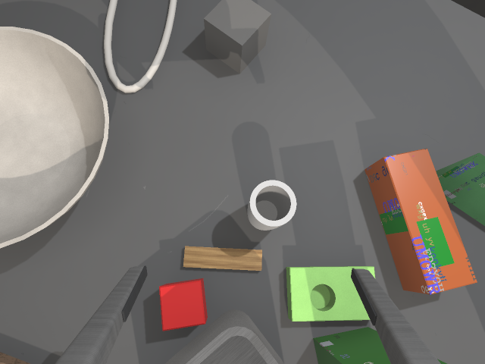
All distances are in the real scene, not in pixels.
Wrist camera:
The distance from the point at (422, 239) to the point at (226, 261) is 15.2 cm.
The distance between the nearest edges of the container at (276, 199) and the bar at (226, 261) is 1.6 cm.
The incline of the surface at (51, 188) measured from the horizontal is 10°.
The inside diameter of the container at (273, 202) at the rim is 2.5 cm.
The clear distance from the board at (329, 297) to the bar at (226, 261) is 2.1 cm.
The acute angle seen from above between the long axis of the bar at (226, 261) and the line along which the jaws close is 2°.
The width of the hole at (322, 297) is 2.0 cm.
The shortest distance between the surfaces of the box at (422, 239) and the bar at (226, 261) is 10.9 cm.
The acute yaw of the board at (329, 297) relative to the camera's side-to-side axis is 1°.
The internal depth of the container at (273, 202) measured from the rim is 4.8 cm.
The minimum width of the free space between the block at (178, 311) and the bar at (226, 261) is 0.8 cm.
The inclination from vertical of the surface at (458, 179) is 15°.
